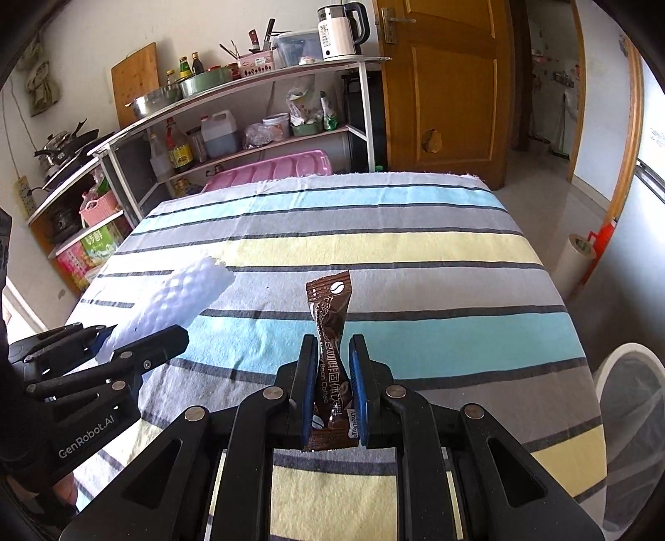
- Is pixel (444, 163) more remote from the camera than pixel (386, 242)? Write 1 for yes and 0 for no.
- 1
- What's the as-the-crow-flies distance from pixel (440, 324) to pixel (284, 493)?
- ~14.6 cm.
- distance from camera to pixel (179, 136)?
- ~90.9 cm.
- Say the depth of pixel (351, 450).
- ~11.6 cm.
